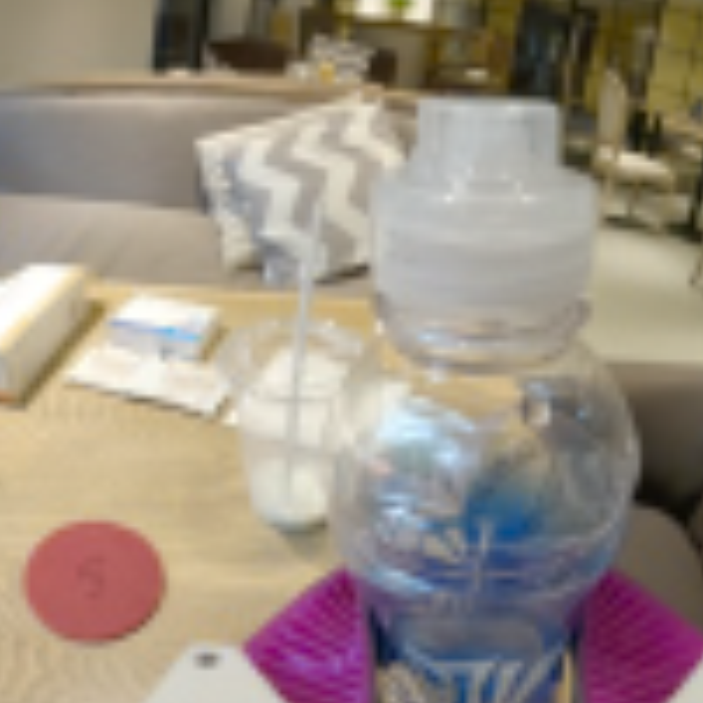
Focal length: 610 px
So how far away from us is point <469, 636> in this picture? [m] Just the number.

0.095

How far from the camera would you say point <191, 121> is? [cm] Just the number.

145.9

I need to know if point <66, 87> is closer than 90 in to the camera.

Yes.

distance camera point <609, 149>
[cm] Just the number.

349.0

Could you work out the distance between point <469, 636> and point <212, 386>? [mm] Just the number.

426

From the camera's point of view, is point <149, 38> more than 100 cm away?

Yes.

